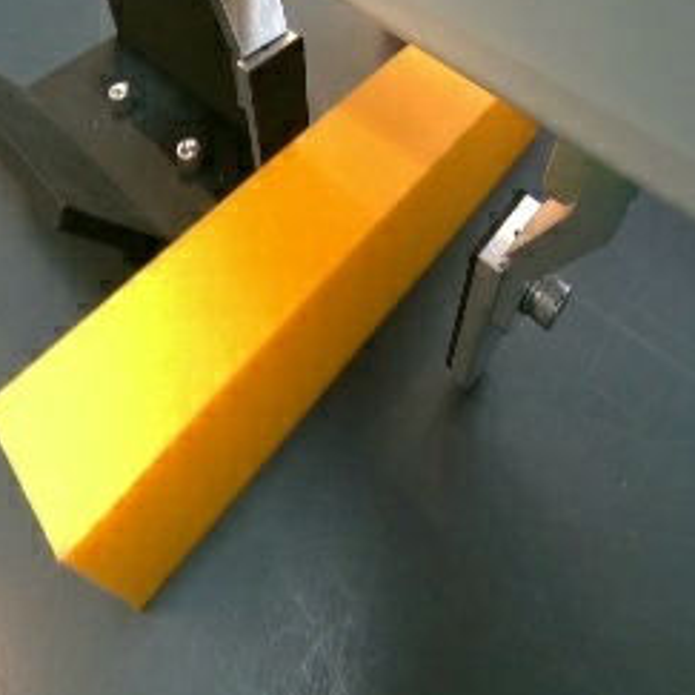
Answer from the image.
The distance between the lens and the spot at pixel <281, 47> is 14 centimetres.
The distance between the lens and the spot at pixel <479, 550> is 12 centimetres.
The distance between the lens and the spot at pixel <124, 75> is 21 centimetres.
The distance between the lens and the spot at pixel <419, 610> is 11 centimetres.
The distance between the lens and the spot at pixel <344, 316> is 13 centimetres.
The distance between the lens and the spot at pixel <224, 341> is 10 centimetres.
